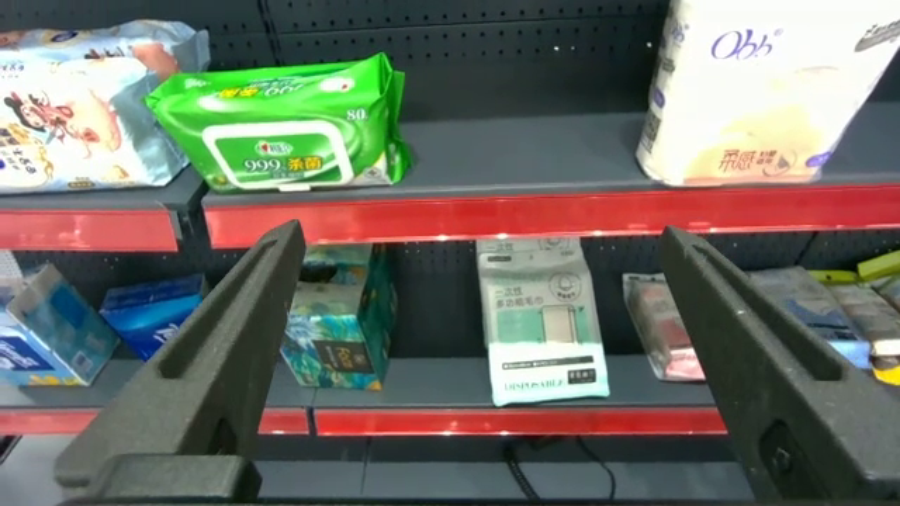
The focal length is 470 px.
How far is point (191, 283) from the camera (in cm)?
68.9
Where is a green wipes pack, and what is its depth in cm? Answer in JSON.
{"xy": [281, 120], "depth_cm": 36.6}
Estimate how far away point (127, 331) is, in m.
0.669
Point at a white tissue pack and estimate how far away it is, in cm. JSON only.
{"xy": [753, 93], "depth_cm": 35.6}
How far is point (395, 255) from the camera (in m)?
0.809
